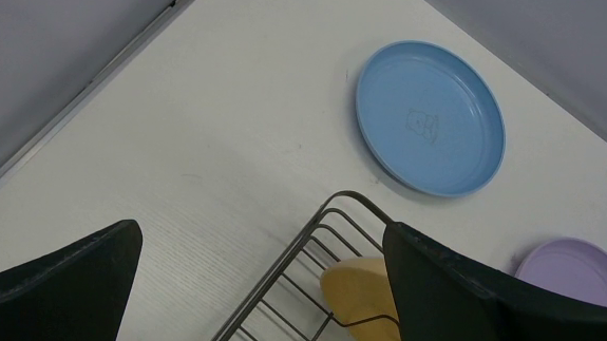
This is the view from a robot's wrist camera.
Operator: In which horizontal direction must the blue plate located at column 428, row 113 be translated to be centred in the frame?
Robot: left
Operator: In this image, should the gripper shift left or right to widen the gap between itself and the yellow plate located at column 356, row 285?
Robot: left
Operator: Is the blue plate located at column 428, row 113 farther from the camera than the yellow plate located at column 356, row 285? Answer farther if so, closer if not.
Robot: farther
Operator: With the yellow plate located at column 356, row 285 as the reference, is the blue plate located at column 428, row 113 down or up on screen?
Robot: up
